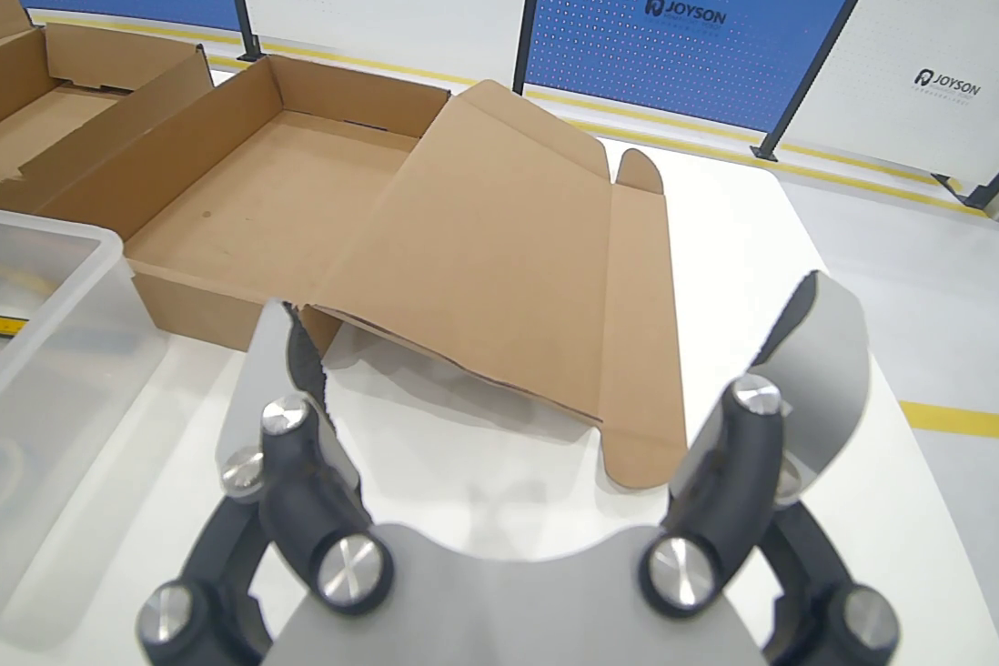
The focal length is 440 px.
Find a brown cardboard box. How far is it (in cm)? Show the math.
Pixel: (471, 227)
Edge pixels: (135, 139), (674, 323)
Apparent span = √((674 − 135)² + (323 − 139)²) = 570 px
Actual span ≈ 48.0 cm
Depth = focal length × actual span / apparent span = 440 × 48.0 / 570 = 37.1 cm
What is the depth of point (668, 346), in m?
0.36
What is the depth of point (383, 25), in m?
2.26
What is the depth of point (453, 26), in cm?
223.3
